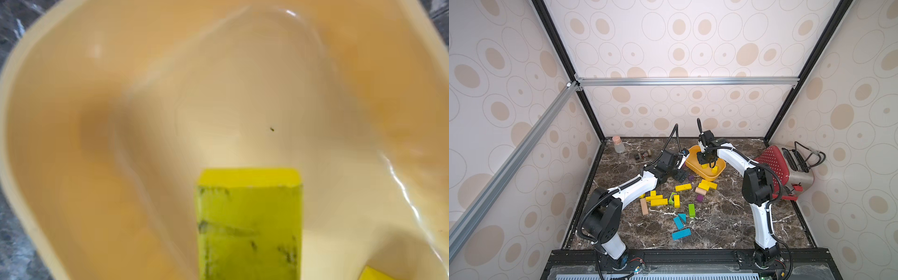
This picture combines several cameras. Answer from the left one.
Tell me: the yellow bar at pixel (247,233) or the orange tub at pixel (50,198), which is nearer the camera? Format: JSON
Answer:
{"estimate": "yellow bar"}
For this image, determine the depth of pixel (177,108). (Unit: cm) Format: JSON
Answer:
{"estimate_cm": 16.7}
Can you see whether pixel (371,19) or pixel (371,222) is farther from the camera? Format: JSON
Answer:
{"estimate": "pixel (371,222)"}
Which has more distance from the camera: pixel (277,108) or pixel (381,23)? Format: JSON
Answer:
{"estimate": "pixel (277,108)"}
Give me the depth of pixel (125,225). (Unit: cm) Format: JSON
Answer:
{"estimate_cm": 14.6}
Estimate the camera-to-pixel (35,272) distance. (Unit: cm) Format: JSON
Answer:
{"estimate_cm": 18.7}
